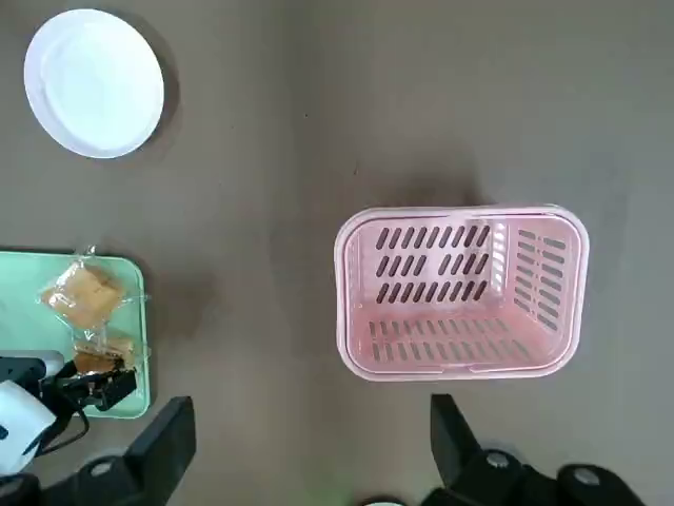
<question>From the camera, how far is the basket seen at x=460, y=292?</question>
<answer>about 60.7 centimetres</answer>
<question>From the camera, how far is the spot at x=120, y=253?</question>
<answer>about 60.3 centimetres</answer>
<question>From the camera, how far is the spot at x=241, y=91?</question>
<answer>about 54.9 centimetres</answer>
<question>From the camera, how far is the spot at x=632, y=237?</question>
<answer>about 58.4 centimetres</answer>
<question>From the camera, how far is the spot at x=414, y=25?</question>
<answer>about 52.8 centimetres</answer>
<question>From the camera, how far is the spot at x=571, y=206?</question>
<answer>about 57.6 centimetres</answer>
